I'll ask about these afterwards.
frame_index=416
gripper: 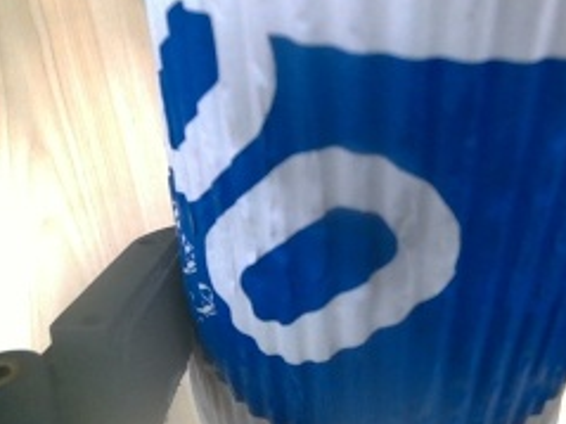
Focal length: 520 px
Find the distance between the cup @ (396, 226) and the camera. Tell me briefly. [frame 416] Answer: The camera is 0.050 meters from the cup @ (396, 226).
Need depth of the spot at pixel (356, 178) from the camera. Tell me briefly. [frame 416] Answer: The camera is 0.048 meters from the spot at pixel (356, 178).
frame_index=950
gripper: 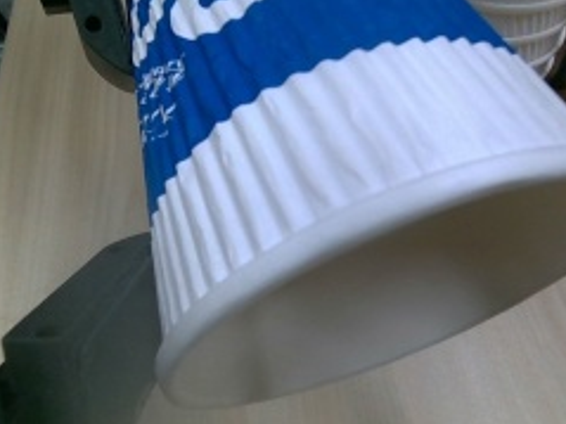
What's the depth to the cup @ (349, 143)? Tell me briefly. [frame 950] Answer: The camera is 0.054 meters from the cup @ (349, 143).
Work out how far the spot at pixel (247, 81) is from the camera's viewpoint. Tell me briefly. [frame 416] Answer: Around 0.048 meters.
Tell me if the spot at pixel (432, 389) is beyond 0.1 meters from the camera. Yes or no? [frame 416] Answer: no
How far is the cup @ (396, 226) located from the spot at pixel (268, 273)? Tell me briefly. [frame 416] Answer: It comes to 0.016 meters.
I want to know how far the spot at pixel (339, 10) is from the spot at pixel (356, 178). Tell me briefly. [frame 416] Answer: Straight line: 0.015 meters.
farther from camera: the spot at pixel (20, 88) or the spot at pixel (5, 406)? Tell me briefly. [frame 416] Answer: That's the spot at pixel (20, 88).
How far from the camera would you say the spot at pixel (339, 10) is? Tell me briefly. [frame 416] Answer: About 0.041 meters from the camera.
